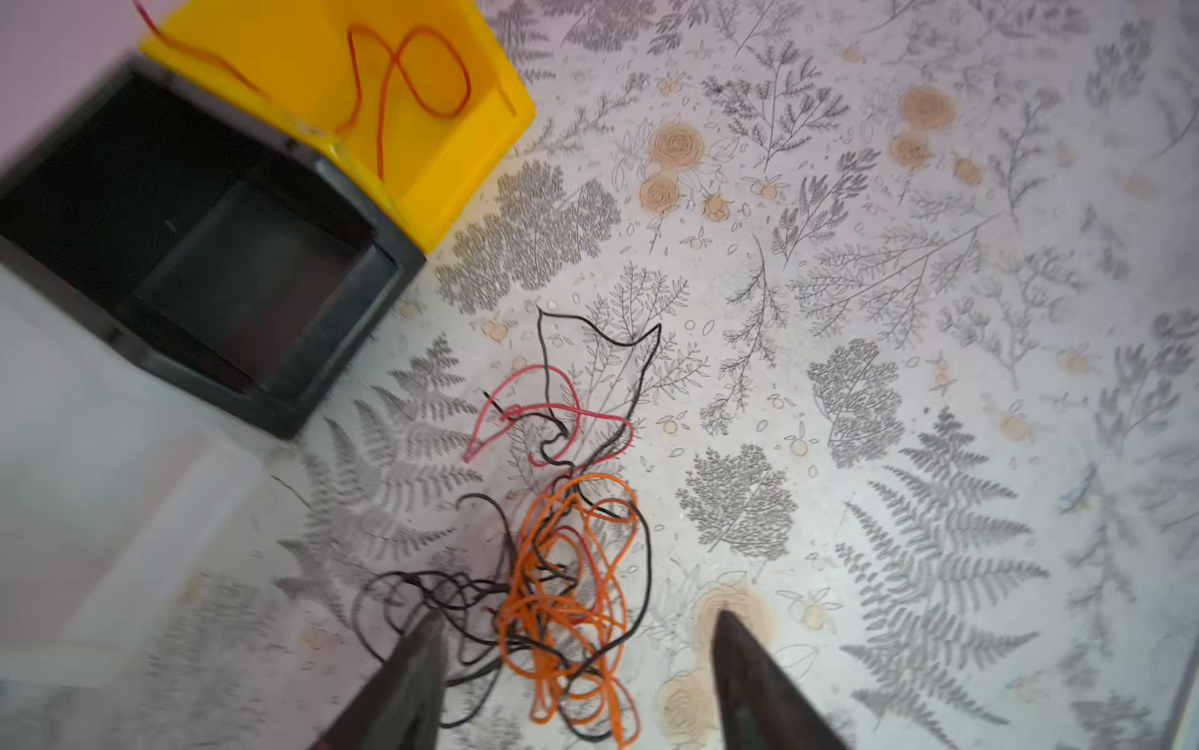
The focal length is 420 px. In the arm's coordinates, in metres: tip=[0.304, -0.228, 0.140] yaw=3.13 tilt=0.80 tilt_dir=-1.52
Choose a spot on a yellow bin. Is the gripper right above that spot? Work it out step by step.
Yellow bin: pixel (285, 42)
Going straight down, the gripper lands at: (593, 585)
Gap right in the image ≈ -0.201 m
Gap up in the image ≈ 0.318 m
Image right, in the arm's axes = (cos(yaw), sin(yaw)) = (cos(3.13), sin(3.13)) = (-1.000, 0.012)
Image up, in the arm's axes = (-sin(yaw), cos(yaw)) = (-0.012, -1.000)
Move = gap right · image right + gap up · image up = -0.201 · (-1.000, 0.012) + 0.318 · (-0.012, -1.000) = (0.197, -0.320) m
Goal = tip + move = (0.304, -0.228) + (0.197, -0.320) = (0.501, -0.548) m
Length of the move = √(0.197² + (-0.320)²) = 0.376 m
Lined up (within 0.02 m)? 0.376 ≥ 0.02, so no
